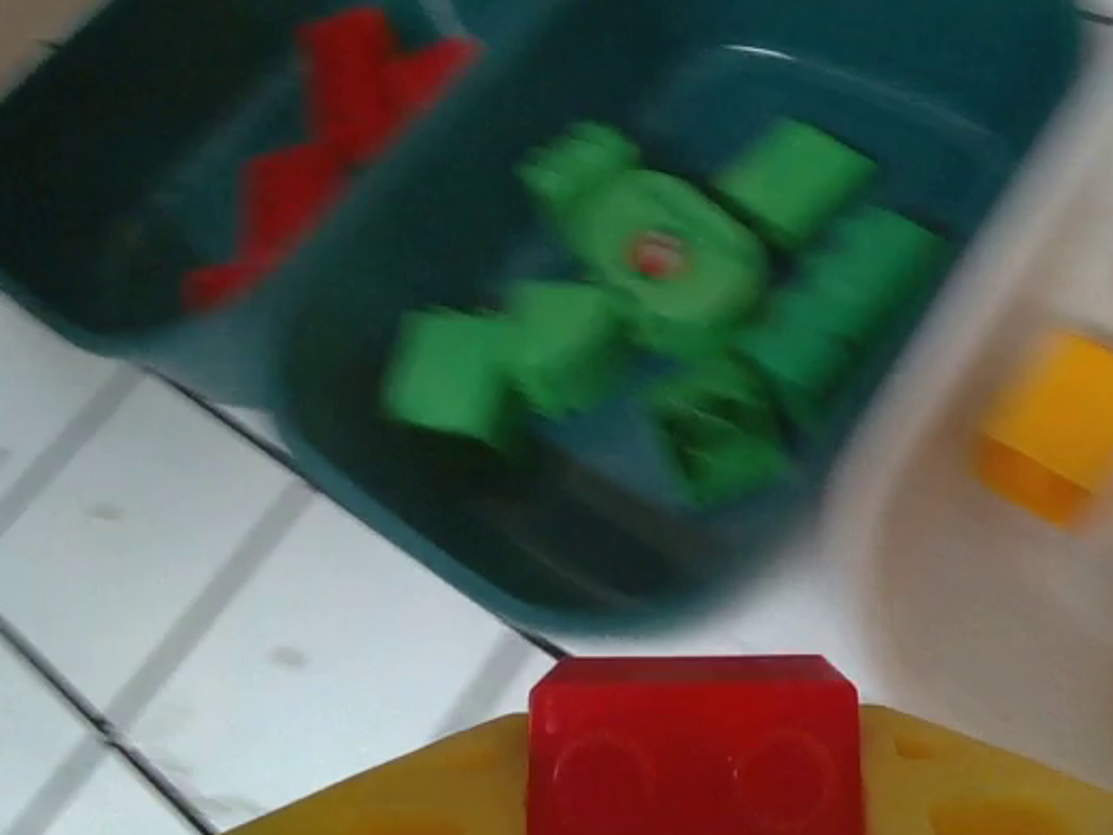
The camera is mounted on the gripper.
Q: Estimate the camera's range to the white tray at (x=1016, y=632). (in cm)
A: 22.8 cm
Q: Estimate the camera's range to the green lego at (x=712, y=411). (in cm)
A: 24.1 cm
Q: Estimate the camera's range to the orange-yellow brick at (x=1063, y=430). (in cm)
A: 21.7 cm
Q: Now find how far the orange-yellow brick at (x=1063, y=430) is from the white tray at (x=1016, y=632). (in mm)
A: 56 mm
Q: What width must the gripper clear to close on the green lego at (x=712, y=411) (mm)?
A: 33 mm
